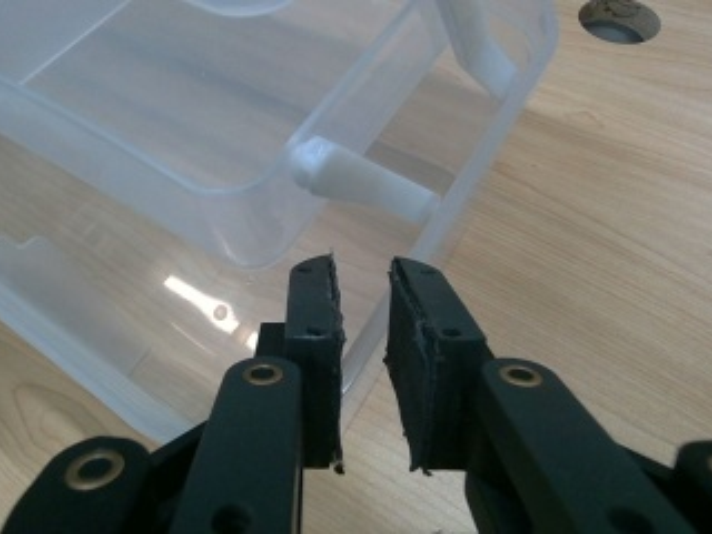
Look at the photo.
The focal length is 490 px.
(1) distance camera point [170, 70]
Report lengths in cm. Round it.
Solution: It's roughly 30 cm from the lens.
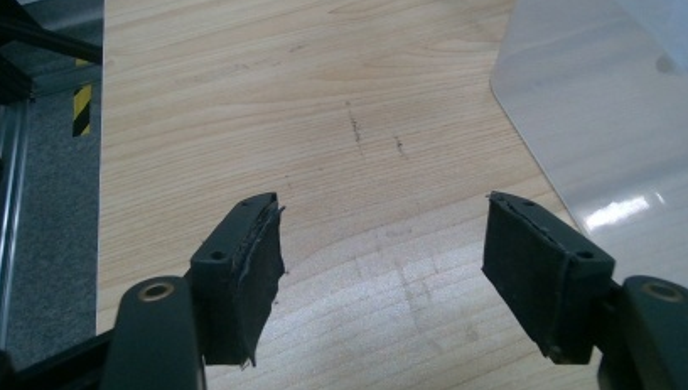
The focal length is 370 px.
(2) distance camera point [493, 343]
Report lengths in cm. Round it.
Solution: It's roughly 16 cm from the lens.
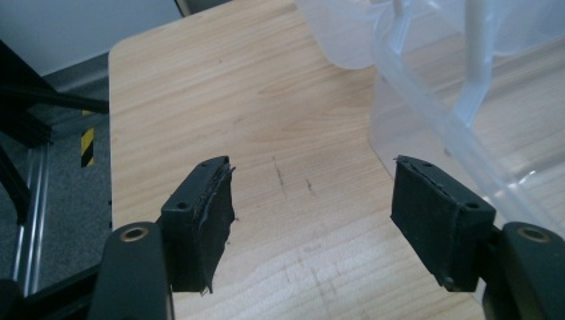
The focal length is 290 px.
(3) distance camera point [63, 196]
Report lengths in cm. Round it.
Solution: It's roughly 102 cm from the lens.
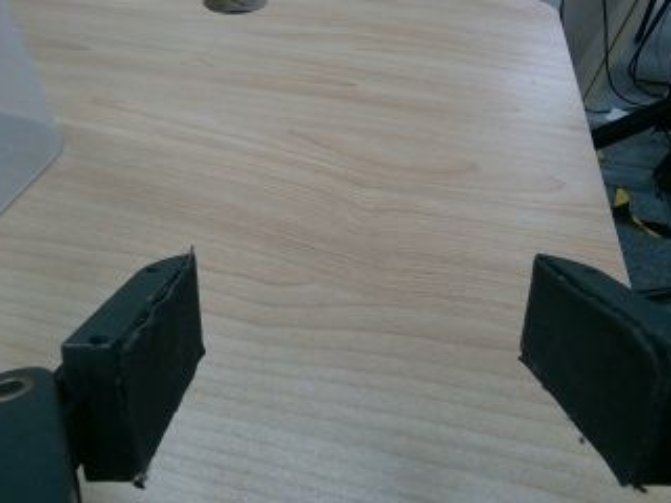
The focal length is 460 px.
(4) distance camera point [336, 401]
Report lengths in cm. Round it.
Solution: It's roughly 15 cm from the lens.
